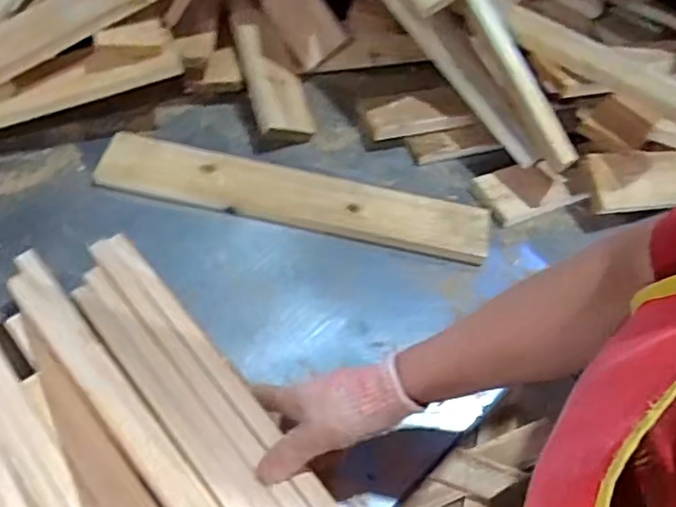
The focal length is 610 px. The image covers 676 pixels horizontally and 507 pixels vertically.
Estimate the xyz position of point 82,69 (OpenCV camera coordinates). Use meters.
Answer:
(-0.339, -0.244, 0.811)

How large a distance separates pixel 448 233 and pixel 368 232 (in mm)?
104

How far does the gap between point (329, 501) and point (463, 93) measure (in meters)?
0.641

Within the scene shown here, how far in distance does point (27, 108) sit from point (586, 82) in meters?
0.744

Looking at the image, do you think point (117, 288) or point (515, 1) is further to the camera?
point (515, 1)

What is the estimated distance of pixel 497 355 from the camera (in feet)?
1.552

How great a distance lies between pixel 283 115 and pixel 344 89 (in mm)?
187

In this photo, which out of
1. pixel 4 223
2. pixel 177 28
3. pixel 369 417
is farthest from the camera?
pixel 177 28

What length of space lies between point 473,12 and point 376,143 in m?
0.257

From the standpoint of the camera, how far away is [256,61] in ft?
3.024

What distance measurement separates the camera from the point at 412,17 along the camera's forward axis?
0.899 m

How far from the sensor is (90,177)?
0.826m

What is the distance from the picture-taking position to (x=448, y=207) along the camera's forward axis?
82.5 centimetres

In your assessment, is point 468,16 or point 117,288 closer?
point 117,288

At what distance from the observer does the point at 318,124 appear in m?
0.921

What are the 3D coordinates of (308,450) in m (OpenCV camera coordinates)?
(-0.025, 0.168, 0.521)

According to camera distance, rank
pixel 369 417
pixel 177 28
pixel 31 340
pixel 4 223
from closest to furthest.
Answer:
pixel 369 417, pixel 31 340, pixel 4 223, pixel 177 28

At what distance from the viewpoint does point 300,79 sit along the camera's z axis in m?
0.994

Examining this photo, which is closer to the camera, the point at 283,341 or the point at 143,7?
the point at 283,341

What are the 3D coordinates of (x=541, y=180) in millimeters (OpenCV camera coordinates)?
(290, -104, 871)

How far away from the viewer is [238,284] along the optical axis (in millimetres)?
744

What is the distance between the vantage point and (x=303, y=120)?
0.906 meters

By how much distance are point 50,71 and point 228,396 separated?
20.19 inches
